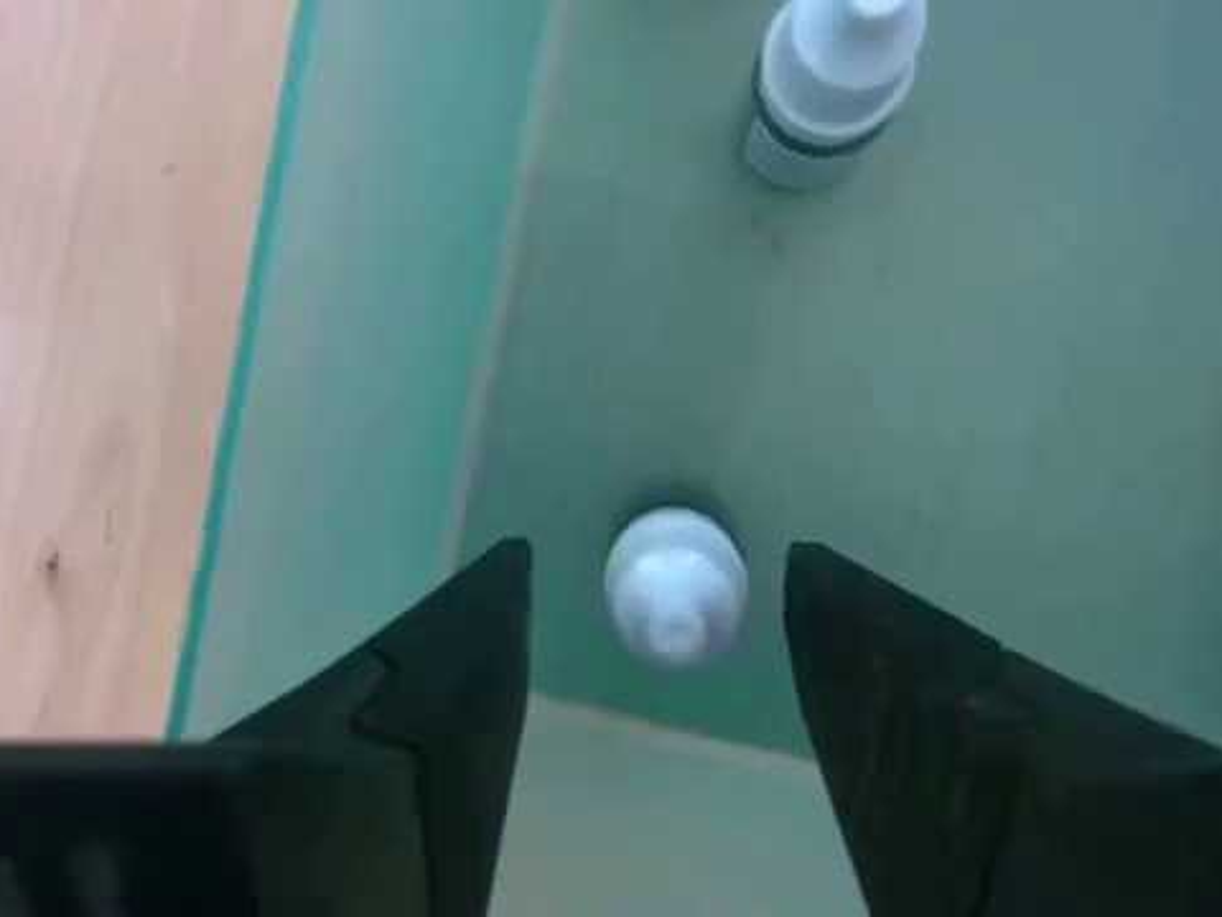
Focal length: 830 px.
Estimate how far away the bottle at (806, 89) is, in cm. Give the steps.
Actual size: about 1.8 cm
Opposite edges: (753, 83), (902, 100)
Apparent size = sqrt((902 - 753)^2 + (100 - 83)^2) = 150 px
Distance from the camera = focal length * actual size / apparent size = 830 * 1.8 / 150 = 10.0 cm
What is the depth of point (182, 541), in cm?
14.3
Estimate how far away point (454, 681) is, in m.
0.071
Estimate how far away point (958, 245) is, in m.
0.125
